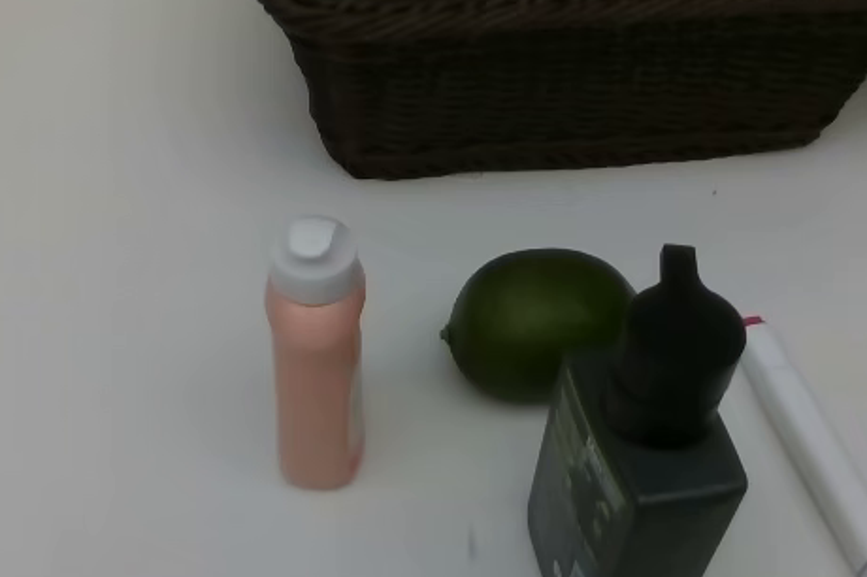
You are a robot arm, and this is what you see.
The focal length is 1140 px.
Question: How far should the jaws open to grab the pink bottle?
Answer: 2.9 centimeters.

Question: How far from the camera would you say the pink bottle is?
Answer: 37.1 centimeters.

